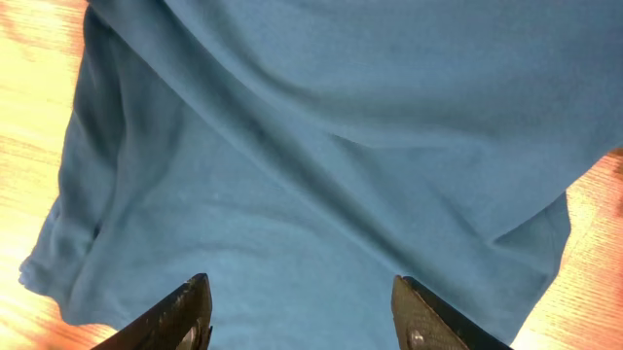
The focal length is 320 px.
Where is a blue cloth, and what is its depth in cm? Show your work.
Location: (323, 146)
Endpoints: (59, 174), (580, 174)
Span in the image = 580 − 59 = 521 px
Physical span ≈ 49.9 cm
Depth = focal length × physical span / span in the image = 320 × 49.9 / 521 = 30.6 cm
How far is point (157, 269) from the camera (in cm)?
34.4
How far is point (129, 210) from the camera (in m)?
0.333
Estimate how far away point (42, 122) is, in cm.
32.7
